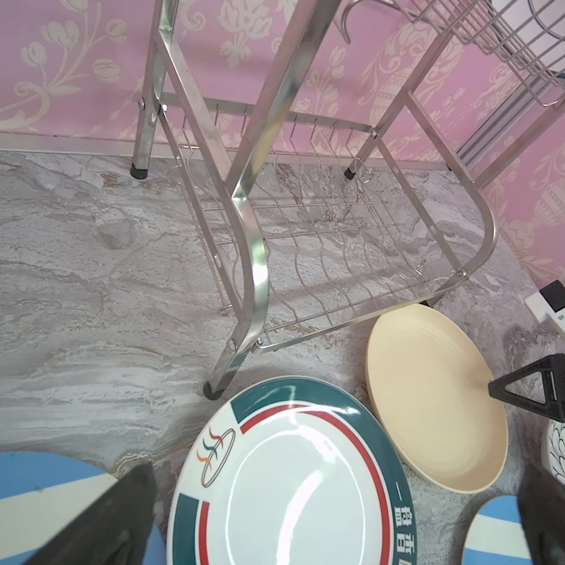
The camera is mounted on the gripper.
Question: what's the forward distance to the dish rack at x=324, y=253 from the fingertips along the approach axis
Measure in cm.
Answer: 37.7cm

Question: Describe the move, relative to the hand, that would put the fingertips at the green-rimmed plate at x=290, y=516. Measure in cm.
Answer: 3.4cm left / 20.6cm down / 12.3cm forward

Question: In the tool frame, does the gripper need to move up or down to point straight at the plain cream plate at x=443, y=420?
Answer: down

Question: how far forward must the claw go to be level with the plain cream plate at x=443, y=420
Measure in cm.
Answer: 25.3cm

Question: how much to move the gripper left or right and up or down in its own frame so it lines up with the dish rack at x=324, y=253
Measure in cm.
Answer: 1.1cm left / 10.8cm down

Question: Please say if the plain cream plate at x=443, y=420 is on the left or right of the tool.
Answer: right

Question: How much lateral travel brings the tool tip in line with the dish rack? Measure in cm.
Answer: 1.1cm left

